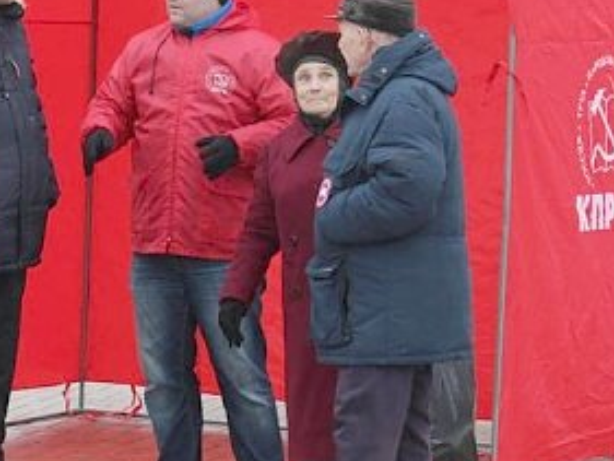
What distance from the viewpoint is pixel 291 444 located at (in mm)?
8002

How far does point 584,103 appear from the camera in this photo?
907cm

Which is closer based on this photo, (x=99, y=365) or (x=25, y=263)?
(x=25, y=263)

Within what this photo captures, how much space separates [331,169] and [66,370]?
3.55 meters

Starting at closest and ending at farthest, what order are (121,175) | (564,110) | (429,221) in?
1. (429,221)
2. (564,110)
3. (121,175)

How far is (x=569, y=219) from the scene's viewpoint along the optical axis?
8.99 metres

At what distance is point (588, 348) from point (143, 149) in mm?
1671

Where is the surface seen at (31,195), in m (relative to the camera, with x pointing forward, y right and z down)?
(8.48, -0.86, -0.11)

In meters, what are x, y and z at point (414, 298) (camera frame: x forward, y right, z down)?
(7.52, 0.30, 0.19)

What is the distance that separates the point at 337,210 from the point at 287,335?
0.63m

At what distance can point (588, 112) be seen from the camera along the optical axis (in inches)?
359

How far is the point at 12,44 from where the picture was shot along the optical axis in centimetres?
853

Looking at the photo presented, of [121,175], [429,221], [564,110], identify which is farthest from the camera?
[121,175]

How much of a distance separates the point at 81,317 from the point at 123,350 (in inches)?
8.4

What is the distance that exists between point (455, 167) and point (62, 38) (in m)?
3.34

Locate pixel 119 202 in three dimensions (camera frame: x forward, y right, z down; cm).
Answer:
(1082, -75, -11)

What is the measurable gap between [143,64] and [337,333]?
157 cm

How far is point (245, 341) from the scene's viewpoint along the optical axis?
28.4 ft

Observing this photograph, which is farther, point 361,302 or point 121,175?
point 121,175

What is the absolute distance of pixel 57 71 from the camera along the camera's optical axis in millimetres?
10596

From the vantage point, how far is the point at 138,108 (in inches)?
345

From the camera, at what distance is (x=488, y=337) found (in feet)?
32.5

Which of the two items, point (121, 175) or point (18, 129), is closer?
point (18, 129)
